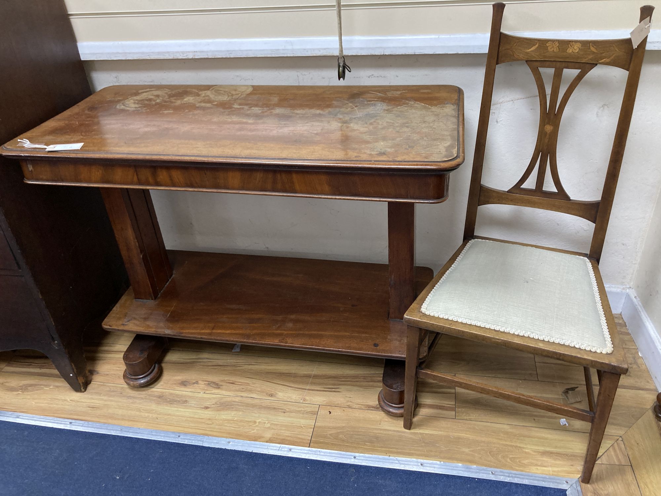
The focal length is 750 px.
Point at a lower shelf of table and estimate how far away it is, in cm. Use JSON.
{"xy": [272, 304], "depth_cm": 205.3}
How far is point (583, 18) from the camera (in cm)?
177.6
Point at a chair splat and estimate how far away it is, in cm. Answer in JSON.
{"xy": [550, 127], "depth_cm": 178.4}
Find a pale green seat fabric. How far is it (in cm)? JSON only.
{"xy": [523, 295], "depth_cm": 168.2}
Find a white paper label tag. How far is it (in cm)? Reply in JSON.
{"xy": [51, 146], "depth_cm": 166.2}
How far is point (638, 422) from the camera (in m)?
1.872
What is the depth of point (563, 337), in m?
1.576
